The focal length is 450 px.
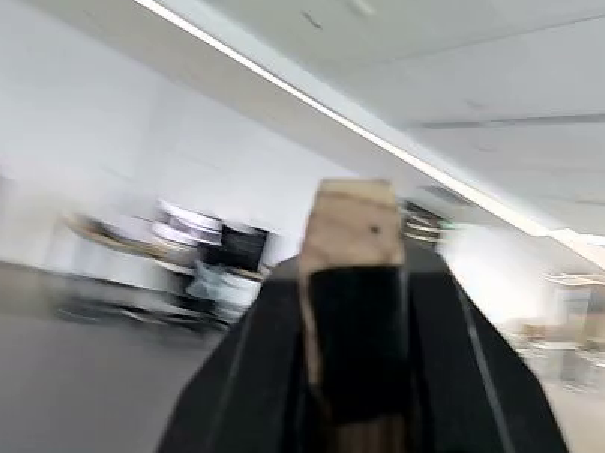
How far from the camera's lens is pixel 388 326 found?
6.2 cm

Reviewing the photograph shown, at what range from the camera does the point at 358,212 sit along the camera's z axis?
7.2 cm

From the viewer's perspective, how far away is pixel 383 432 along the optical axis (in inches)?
2.54

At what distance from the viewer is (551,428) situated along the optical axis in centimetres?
5.4

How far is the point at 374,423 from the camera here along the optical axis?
0.212 ft

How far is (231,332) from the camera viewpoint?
0.227ft
